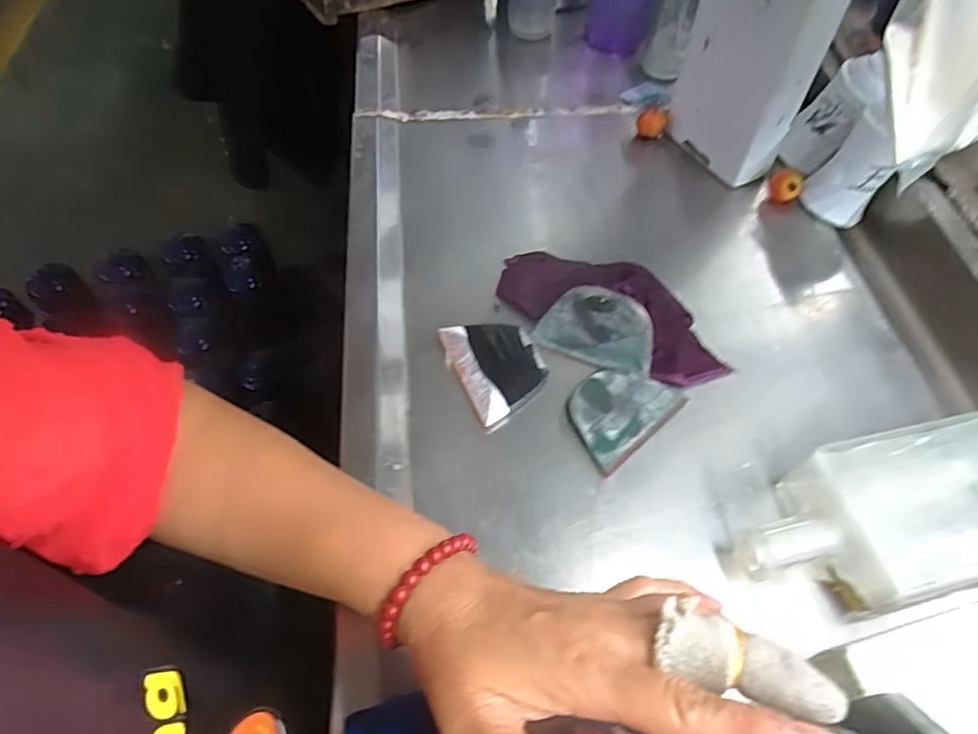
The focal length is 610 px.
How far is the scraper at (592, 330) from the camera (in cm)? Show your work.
Edges: (533, 327), (651, 366)
Real size: about 9.0 cm
Size in the image = sqrt((651 - 533)^2 + (366 - 327)^2) = 124 px
Distance = focal length * real size / size in the image = 610 * 9.0 / 124 = 44.3 cm
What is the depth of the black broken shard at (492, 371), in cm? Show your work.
Edges: (440, 328), (497, 427)
Real size: about 8.2 cm
Size in the image = sqrt((497 - 440)^2 + (427 - 328)^2) = 114 px
Distance = focal length * real size / size in the image = 610 * 8.2 / 114 = 43.9 cm
